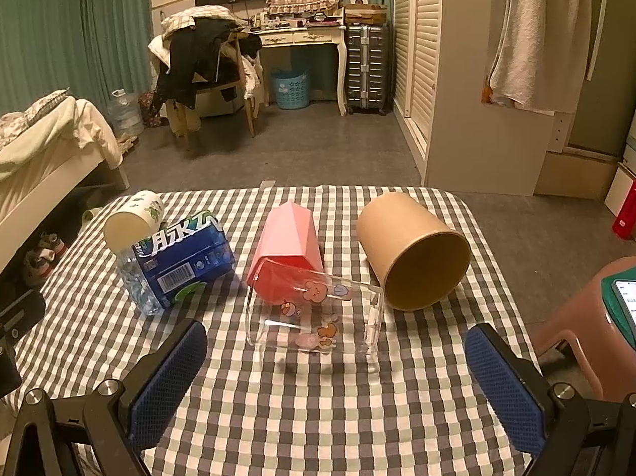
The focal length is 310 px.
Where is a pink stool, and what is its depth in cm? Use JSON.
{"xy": [593, 327], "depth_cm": 32.2}
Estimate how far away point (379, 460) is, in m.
0.173
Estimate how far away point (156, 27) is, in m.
2.196
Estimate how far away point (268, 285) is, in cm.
26.7
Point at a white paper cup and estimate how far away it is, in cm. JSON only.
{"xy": [139, 218], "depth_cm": 30.1}
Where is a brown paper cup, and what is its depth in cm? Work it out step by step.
Pixel: (417, 257)
Endpoints: (389, 192), (441, 299)
Apparent size = √((441 − 389)² + (299 − 192)²) = 119 px
Physical size ≈ 11.5 cm
Distance from the camera = focal length × physical size / apparent size = 310 × 11.5 / 119 = 30.0 cm
